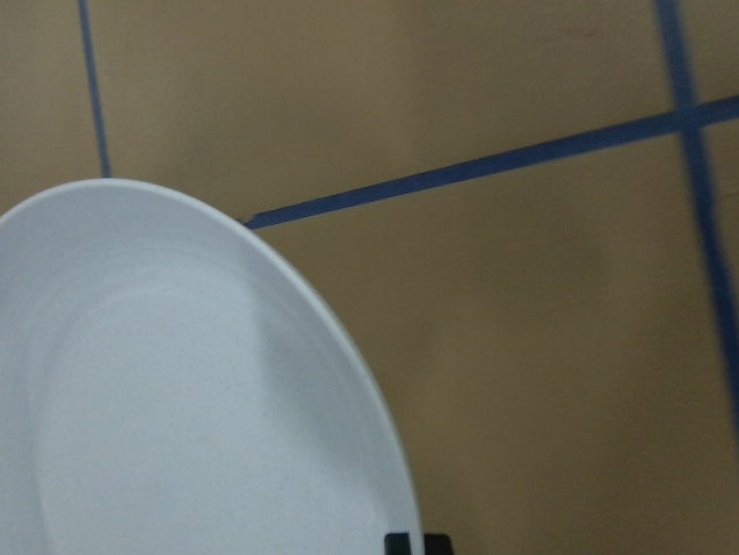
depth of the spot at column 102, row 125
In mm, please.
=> 427 mm
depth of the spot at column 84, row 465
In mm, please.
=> 200 mm
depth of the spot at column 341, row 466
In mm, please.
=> 166 mm
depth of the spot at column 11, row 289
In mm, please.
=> 193 mm
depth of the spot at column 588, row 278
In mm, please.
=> 267 mm
